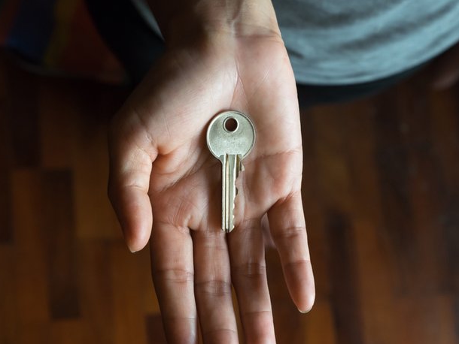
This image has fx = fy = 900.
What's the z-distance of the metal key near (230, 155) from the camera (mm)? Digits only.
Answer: 424
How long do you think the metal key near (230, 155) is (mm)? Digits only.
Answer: 57
